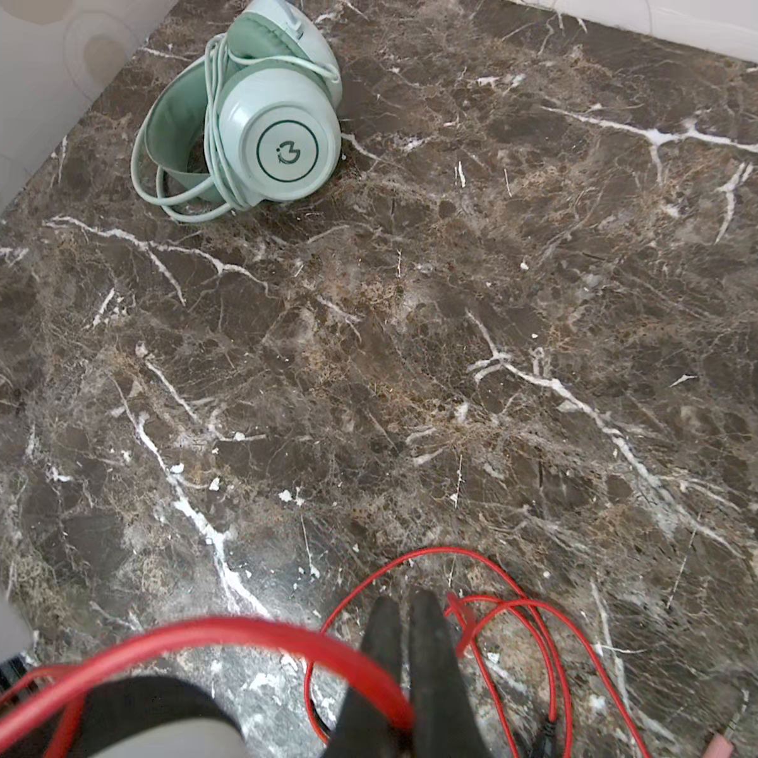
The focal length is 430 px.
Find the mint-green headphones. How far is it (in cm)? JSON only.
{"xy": [252, 98], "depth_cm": 32.2}
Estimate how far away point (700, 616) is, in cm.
25.2
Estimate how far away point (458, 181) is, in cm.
37.7
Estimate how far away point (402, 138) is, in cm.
40.5
